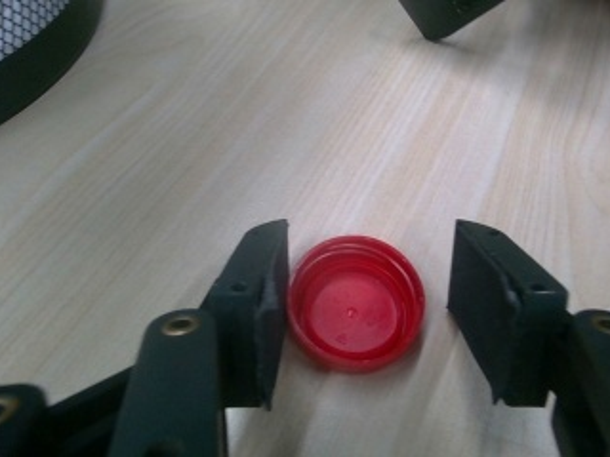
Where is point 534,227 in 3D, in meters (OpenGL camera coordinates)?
(0.070, 0.000, -0.122)

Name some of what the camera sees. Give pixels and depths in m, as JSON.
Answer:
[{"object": "bright red cap", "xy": [355, 303], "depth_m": 0.108}]

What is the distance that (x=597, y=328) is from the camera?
0.061 metres

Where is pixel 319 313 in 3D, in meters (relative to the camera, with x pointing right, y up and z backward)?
(0.004, -0.021, -0.102)

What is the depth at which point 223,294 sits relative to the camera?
0.069 m

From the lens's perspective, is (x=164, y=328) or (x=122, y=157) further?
(x=122, y=157)

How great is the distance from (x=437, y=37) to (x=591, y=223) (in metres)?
0.094

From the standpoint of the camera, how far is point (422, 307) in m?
0.103

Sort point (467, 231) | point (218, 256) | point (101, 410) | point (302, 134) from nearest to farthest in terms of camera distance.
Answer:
point (101, 410)
point (467, 231)
point (218, 256)
point (302, 134)

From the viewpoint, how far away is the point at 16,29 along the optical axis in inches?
5.29

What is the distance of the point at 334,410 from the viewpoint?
9.6 cm

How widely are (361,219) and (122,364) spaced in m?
0.074

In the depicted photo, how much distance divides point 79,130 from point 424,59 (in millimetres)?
131

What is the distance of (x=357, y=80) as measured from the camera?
15.8cm

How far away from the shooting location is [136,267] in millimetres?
116

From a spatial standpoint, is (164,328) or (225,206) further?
(225,206)

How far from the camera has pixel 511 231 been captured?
12.1cm
